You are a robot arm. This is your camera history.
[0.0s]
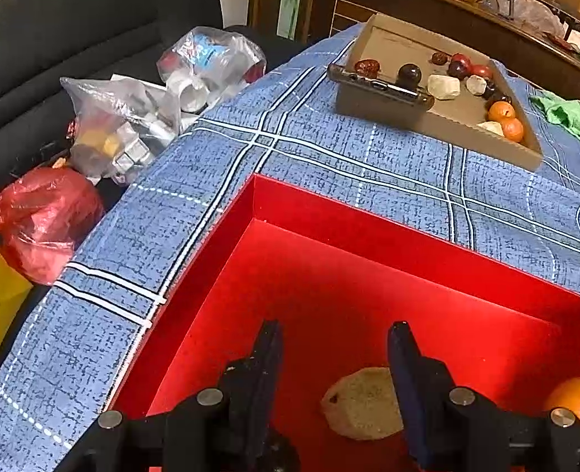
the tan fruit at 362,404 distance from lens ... 11.9 centimetres.
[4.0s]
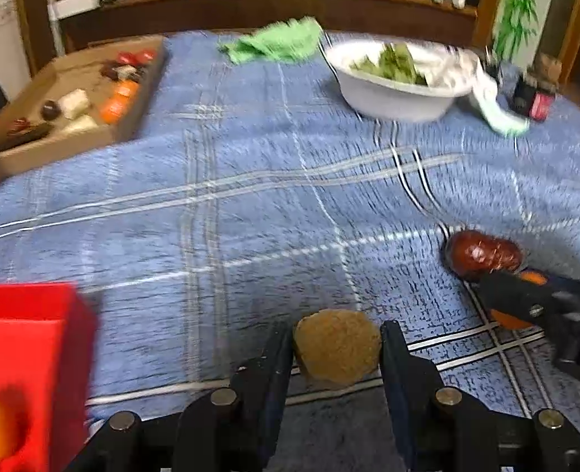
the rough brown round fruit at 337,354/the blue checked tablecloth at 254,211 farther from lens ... The blue checked tablecloth.
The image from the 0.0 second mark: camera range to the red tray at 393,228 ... 17.2 centimetres.
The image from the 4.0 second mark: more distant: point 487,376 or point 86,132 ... Point 86,132.
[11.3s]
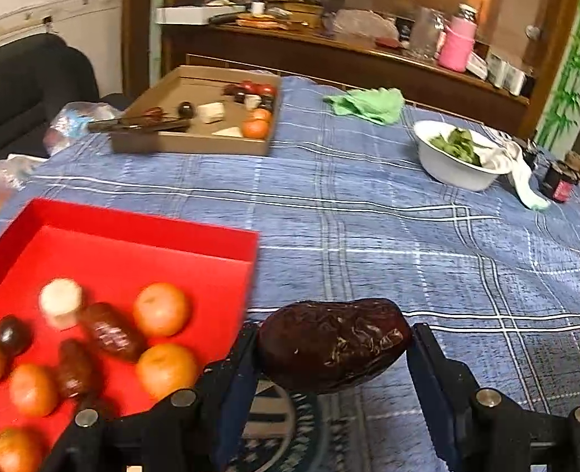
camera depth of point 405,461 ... 16.4 centimetres.
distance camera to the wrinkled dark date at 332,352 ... 9.5 centimetres.
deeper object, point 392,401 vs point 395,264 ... Point 395,264.
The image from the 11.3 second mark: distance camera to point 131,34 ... 111.4 centimetres.
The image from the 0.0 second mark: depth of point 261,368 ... 9.1 centimetres.
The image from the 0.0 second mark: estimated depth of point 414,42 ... 45.4 centimetres.
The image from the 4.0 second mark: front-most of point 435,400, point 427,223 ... Point 435,400.
